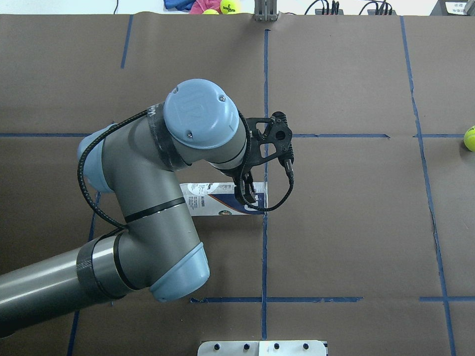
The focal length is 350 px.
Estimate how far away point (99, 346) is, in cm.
71.6
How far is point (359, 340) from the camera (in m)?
0.731
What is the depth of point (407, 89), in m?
0.948
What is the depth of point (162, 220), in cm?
40.3
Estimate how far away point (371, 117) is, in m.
0.924
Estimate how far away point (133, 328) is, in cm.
73.5
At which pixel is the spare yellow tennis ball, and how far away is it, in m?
(228, 6), 1.119 m
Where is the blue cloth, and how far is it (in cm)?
(171, 4), 117.7 cm
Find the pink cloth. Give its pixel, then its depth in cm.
(201, 5), 116.0 cm
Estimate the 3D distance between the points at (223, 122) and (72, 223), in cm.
62.7
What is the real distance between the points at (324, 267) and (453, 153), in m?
0.446
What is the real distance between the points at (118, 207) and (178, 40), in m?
0.509
